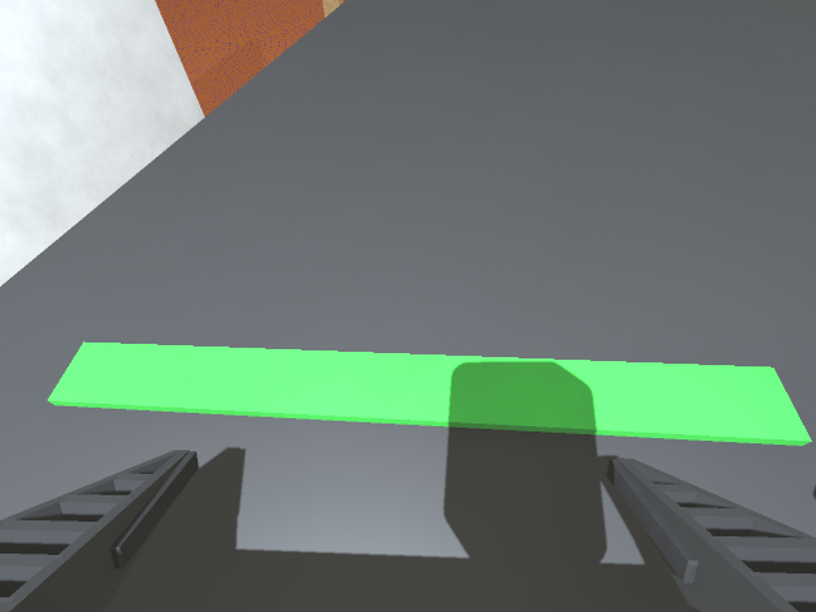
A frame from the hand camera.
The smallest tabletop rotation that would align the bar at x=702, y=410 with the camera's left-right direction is 4 deg.
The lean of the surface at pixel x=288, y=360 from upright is 90 deg.
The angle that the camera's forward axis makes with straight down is 39 deg.
